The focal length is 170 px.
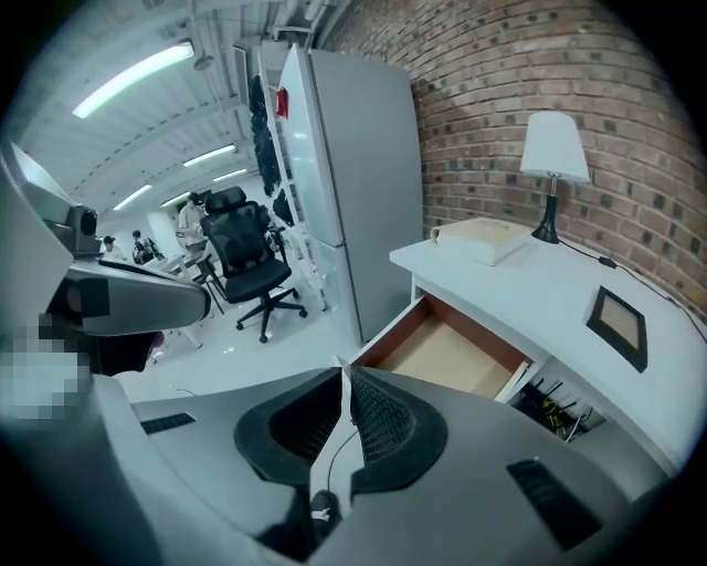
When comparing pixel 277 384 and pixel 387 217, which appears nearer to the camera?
pixel 277 384

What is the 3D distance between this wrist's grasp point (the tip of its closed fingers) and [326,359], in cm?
102.4

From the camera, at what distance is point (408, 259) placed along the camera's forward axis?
0.349m

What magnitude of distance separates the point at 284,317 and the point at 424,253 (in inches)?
53.81

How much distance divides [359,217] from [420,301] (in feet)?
1.465

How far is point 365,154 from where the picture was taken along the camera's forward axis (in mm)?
582

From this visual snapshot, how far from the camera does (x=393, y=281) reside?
0.945m

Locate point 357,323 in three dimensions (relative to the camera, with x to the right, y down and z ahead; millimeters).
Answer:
(31, 231, 939)

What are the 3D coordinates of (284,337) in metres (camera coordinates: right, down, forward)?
(-0.525, 0.428, 1.221)

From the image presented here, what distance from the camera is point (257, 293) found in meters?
1.064

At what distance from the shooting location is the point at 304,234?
3.693 feet

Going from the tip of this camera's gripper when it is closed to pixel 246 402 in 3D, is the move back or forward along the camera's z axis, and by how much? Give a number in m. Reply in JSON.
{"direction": "back", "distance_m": 0.052}

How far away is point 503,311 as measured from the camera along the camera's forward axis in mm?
181

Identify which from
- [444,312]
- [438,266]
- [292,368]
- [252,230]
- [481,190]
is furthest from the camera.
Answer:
[252,230]

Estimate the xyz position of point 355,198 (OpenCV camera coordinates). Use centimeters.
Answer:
(1.3, -34.6, 64.4)

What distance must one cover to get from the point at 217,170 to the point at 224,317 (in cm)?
436.6

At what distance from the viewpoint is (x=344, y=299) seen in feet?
2.806

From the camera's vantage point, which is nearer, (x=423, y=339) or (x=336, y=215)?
(x=423, y=339)

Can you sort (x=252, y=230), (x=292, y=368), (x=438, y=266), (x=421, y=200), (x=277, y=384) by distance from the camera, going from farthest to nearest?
(x=252, y=230) > (x=292, y=368) > (x=421, y=200) > (x=438, y=266) > (x=277, y=384)

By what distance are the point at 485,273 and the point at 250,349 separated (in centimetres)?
147.8

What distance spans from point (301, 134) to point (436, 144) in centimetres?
64.7

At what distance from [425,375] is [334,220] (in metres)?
0.611

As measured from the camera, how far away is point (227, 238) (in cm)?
119.9

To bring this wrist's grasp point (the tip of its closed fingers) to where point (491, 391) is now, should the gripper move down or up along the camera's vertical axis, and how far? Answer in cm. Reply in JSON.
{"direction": "down", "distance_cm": 19.3}

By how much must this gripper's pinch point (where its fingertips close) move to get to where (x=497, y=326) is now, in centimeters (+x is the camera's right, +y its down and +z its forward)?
(26.3, 2.4, 12.9)

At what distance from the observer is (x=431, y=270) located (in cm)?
29.7

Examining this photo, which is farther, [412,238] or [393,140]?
[412,238]
